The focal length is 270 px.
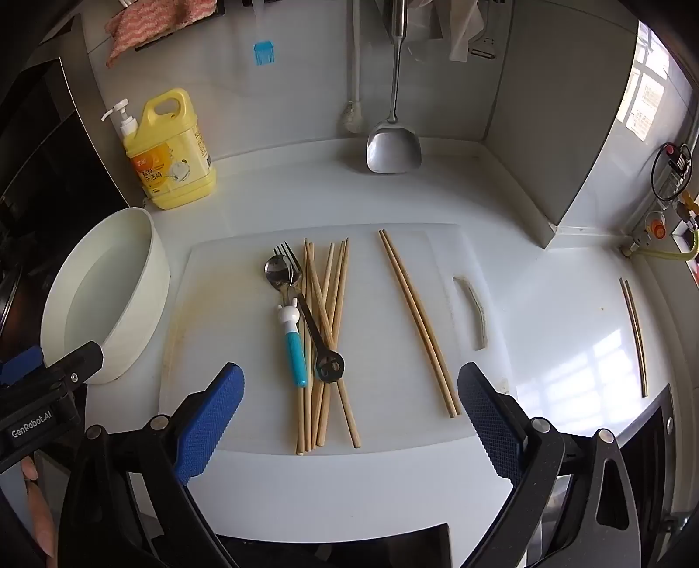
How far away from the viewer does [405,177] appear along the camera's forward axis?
0.423 m

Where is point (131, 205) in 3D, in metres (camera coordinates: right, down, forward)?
(-0.447, -0.190, 0.385)

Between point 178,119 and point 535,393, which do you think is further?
point 178,119

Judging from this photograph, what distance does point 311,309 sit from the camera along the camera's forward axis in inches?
10.80

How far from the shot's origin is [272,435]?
22.0cm

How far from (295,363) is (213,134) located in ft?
1.438

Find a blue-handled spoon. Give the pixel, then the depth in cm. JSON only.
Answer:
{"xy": [294, 345], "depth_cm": 24.2}

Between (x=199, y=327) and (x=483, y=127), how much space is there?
612 millimetres

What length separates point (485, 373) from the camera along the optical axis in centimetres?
24.8

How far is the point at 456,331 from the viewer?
0.888 ft

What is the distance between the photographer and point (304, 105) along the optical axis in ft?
1.223

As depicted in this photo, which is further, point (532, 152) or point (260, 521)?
point (532, 152)

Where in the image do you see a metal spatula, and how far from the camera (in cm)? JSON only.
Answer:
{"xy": [393, 149], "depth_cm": 38.8}

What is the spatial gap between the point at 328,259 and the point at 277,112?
0.304 metres

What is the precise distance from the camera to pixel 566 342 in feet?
0.874

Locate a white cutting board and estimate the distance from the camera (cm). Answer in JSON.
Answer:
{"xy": [245, 350], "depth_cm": 26.2}

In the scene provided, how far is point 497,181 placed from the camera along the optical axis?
0.433 metres

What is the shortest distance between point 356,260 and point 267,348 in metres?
0.144

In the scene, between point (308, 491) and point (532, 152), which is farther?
point (532, 152)

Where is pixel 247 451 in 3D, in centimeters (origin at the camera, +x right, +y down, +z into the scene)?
(-9.8, 14.5, 21.1)

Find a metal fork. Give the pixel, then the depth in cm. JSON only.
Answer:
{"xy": [319, 337], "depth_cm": 25.5}
